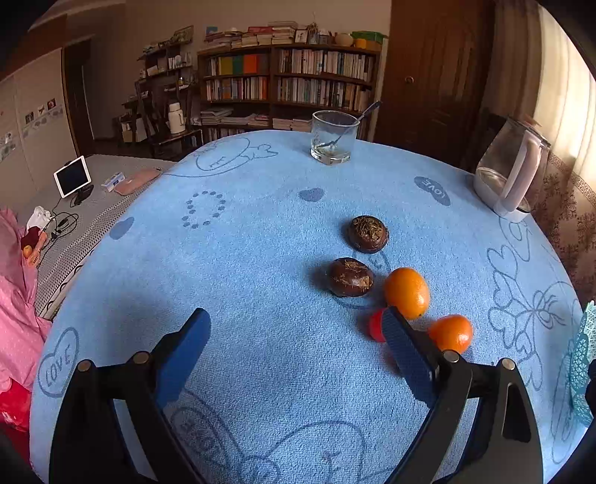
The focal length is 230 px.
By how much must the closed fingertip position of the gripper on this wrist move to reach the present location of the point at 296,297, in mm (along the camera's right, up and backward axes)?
(1, -7, -49)

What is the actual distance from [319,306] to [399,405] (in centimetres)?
10.1

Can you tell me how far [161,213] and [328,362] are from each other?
22.9cm

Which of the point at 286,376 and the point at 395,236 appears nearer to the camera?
the point at 286,376

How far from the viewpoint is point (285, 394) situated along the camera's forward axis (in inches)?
5.00

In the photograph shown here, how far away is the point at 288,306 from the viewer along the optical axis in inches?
6.83

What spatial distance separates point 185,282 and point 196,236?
0.054m

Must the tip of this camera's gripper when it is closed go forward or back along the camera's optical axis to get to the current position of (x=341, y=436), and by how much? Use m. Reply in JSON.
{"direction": "back", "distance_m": 0.024}

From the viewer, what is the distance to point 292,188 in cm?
28.2

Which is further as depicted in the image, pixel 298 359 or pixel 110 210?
pixel 110 210

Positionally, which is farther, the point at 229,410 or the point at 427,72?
the point at 427,72

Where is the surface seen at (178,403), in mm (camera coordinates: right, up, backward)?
(-79, -107, -112)

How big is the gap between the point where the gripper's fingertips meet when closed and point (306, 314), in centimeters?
4.4

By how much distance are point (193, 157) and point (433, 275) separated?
374 millimetres

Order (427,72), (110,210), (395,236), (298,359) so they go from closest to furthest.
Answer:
(298,359) < (395,236) < (110,210) < (427,72)

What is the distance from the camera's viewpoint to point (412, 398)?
4.79 inches

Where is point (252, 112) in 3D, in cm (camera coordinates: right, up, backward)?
(-40.5, 123.2, -185.4)

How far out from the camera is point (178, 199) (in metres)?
0.248

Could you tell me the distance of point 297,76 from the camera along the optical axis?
4.772 ft

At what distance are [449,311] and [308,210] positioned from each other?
0.181 m

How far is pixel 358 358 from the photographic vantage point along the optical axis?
0.480ft

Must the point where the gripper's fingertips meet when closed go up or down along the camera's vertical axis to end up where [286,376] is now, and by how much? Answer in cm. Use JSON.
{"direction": "down", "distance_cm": 5.3}

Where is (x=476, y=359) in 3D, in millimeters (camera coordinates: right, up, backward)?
(160, -101, -136)

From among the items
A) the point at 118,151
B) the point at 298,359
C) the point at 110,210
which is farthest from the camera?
the point at 118,151

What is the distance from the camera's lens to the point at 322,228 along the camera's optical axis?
0.234 metres

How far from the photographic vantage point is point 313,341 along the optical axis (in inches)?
6.10

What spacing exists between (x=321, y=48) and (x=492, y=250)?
1.776 meters
